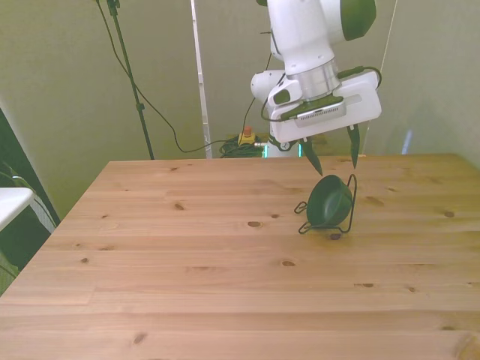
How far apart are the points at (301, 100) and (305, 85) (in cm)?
2.7
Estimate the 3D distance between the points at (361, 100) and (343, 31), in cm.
12.4
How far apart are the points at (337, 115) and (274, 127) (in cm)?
11.7
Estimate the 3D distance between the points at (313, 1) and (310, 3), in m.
0.012
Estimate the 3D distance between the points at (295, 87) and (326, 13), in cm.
13.6
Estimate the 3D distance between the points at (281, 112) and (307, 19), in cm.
15.5
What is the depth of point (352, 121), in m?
0.536
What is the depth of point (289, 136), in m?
0.580
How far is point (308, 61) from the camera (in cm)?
47.9
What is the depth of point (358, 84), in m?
0.502
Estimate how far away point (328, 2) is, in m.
0.502
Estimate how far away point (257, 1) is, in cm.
85.6
